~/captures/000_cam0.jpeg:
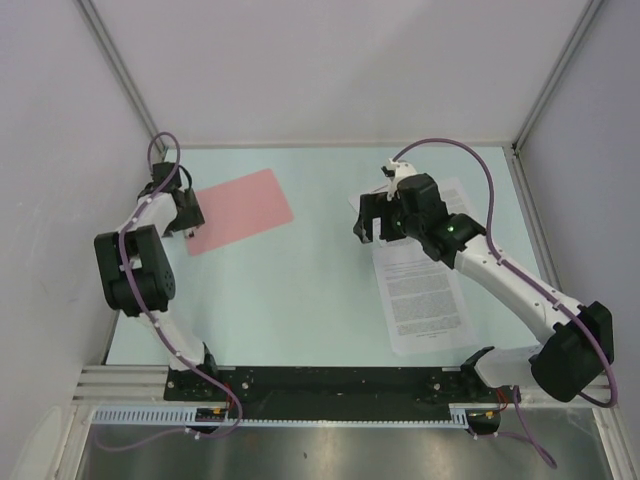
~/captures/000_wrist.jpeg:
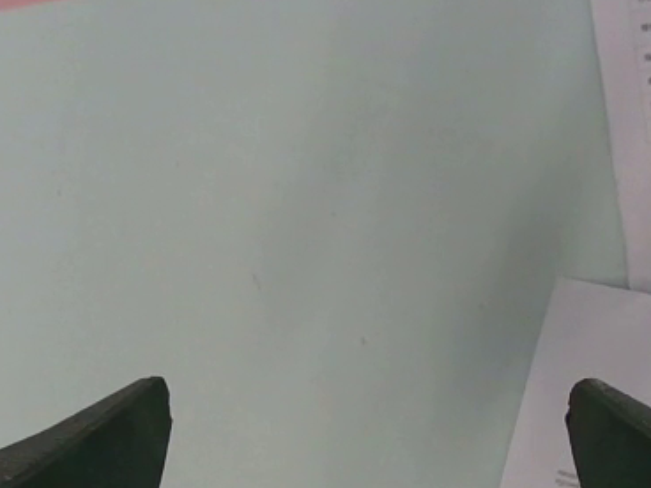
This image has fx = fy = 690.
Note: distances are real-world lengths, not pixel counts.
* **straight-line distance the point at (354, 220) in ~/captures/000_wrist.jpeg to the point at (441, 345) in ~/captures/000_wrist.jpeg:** 79 millimetres.
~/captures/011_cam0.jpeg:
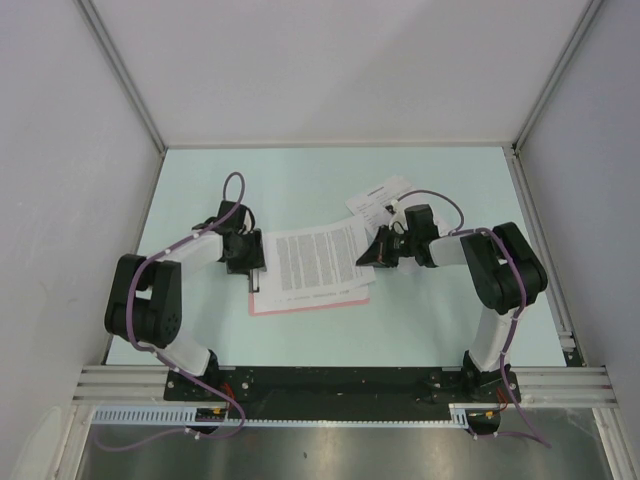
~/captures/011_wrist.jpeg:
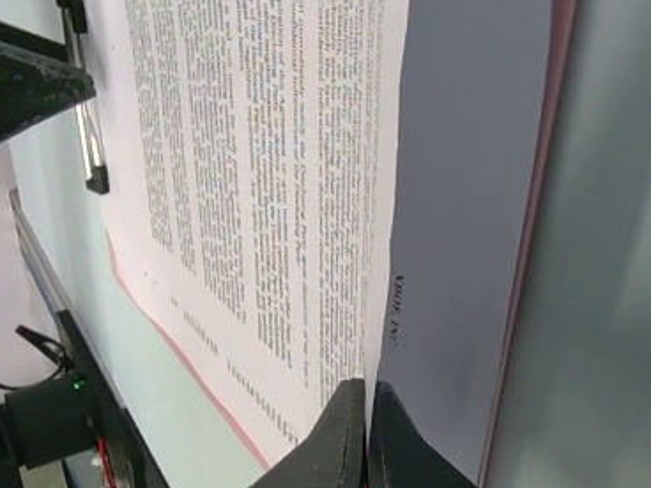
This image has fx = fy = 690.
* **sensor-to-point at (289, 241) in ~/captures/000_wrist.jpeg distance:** 377 millimetres.
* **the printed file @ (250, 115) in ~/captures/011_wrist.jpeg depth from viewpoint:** 216 millimetres.
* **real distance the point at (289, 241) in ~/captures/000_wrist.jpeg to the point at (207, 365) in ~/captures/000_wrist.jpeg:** 82 millimetres.
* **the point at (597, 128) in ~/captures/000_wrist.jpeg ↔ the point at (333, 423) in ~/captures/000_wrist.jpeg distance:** 194 millimetres.
